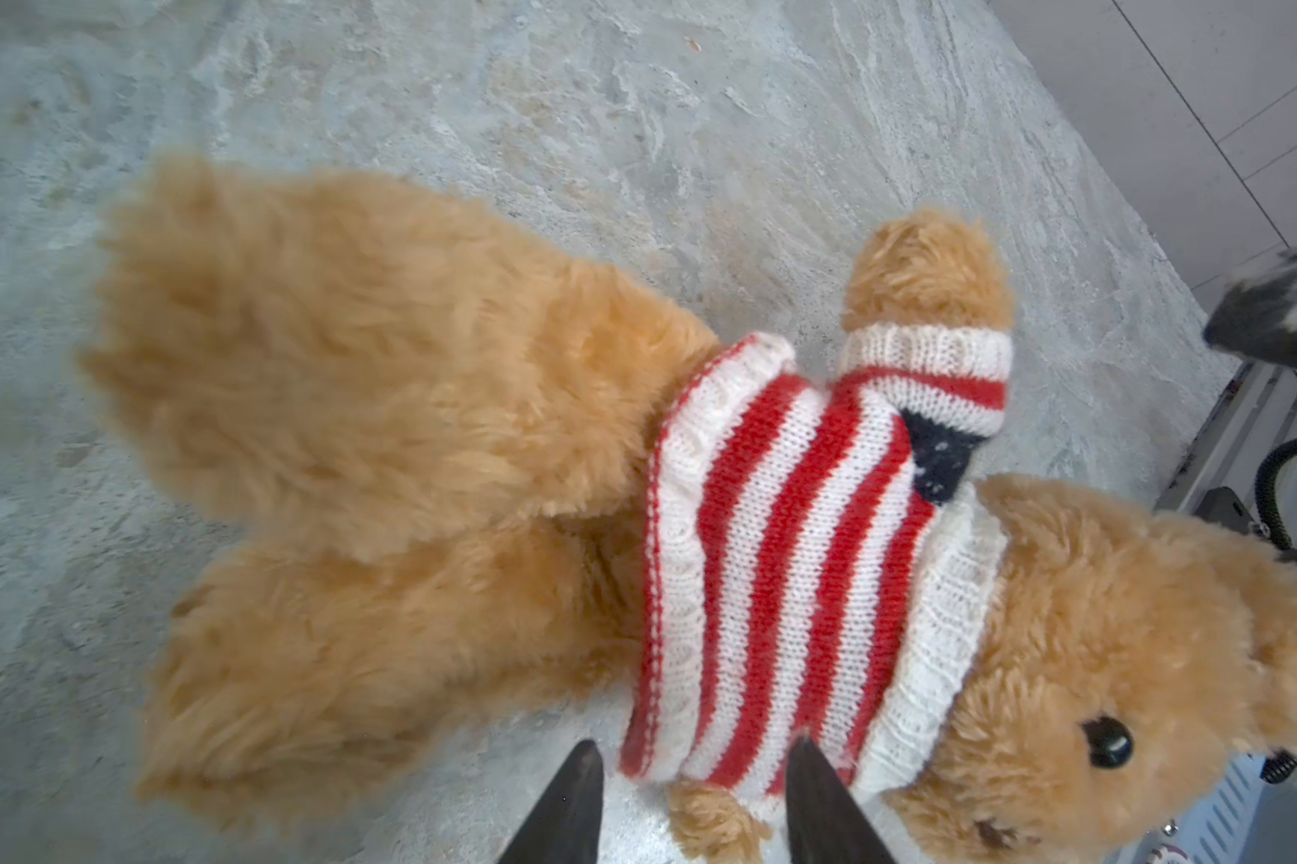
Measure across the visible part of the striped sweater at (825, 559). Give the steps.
True size ≈ 9.2 cm
Endpoints: (646, 541), (995, 576)
Size in pixels = √((995 − 646)² + (576 − 541)²) = 351 px
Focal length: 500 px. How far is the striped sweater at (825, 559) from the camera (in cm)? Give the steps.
Depth = focal length × true size ÷ size in pixels = 500 × 9.2 ÷ 351 = 13.1 cm
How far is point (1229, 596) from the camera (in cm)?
12.7
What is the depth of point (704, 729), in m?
0.13
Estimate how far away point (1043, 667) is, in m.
0.13
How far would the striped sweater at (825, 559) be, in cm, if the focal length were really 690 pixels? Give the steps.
Depth = focal length × true size ÷ size in pixels = 690 × 9.2 ÷ 351 = 18.1 cm
